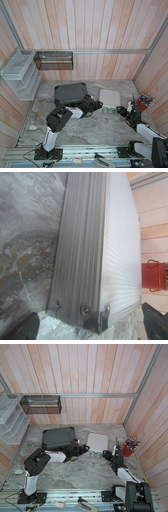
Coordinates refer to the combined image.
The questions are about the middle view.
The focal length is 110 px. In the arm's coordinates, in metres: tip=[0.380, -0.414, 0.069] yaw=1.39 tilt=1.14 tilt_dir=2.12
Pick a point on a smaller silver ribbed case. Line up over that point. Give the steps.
Smaller silver ribbed case: pixel (85, 239)
Where the gripper would land: (91, 316)
Gap right in the picture ~ -0.006 m
Gap up in the picture ~ 0.064 m
Picture right, in the arm's axes = (cos(yaw), sin(yaw)) = (cos(1.39), sin(1.39)) = (0.180, 0.984)
Picture up, in the arm's axes = (-sin(yaw), cos(yaw)) = (-0.984, 0.180)
Move = gap right * picture right + gap up * picture up = -0.006 * (0.180, 0.984) + 0.064 * (-0.984, 0.180) = (-0.064, 0.006) m
New position = tip + move = (0.380, -0.414) + (-0.064, 0.006) = (0.316, -0.408) m
Distance to move = sqrt((-0.064)**2 + 0.006**2) = 0.064 m
Lined up to begin with (within 0.02 m)? 0.064 >= 0.02, so no
